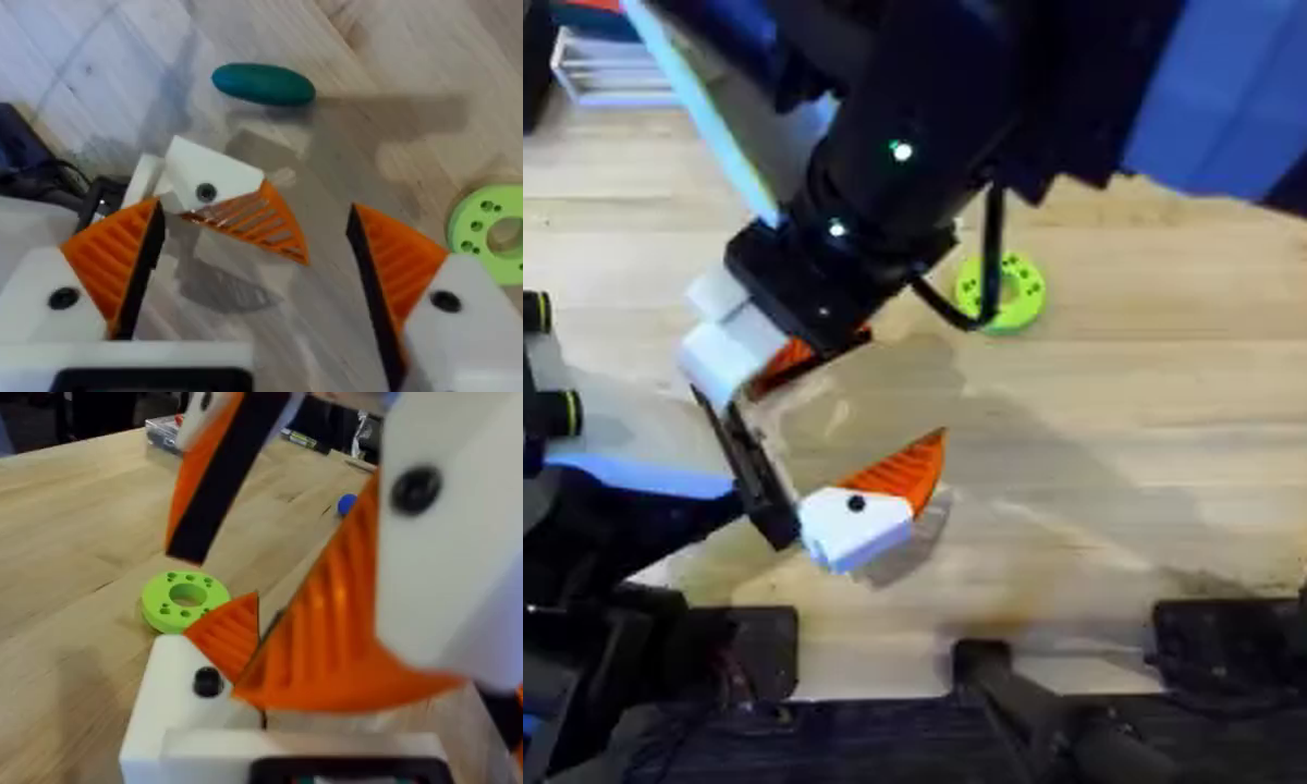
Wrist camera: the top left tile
1. Please determine whether pixel x=346, y=188 is closer to the camera than the white holder at pixel x=205, y=173. (yes/no)
No
2. Pixel x=220, y=110 and pixel x=44, y=216: which one is nearer to the camera?
Pixel x=44, y=216
3. Pixel x=276, y=97 is it farther from camera than pixel x=164, y=284? (yes/no)
No
4. Pixel x=67, y=134 is how far from the camera?
392 millimeters
5. How long would a straight line from pixel x=175, y=20 to the white holder at pixel x=205, y=173 be?
220 millimeters
6. Distance, pixel x=164, y=284 to pixel x=44, y=216?
243 millimeters
